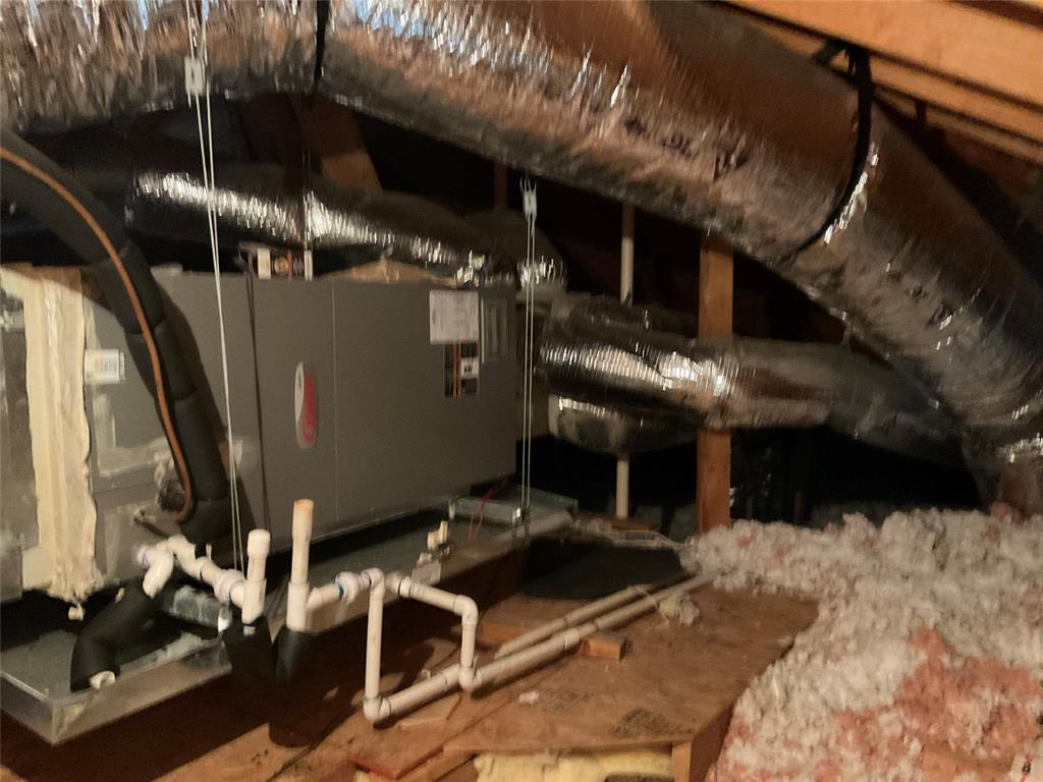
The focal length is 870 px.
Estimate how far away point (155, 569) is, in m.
1.35
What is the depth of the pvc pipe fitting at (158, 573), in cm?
137.5
